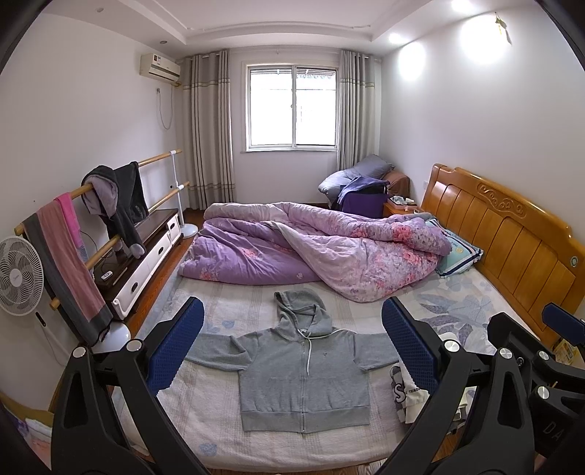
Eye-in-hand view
- Camera-to-point (381,153) range in feet?
- Approximately 10.4ft
- What depth would a depth sensor at the camera report for point (223,353) in feet?
- Approximately 2.5ft
- Give the depth of point (363,410) relative to the camera. Answer in feet.
- Approximately 1.8ft
- Find out if point (420,263) is farther than 6.2ft from the camera
- No
- Along the viewing direction, how far away is point (332,208) in feet?
- Approximately 9.3ft
- Looking at this photo, what's the depth of point (152,297) in feet?
- Approximately 5.5ft
- Tell me the distance from the viewpoint to point (327,102). Answer in feet.
- Approximately 9.9ft
- Find the real distance, not the image one, between point (327,102) and point (363,410). Answer in feet.
- Approximately 11.9ft
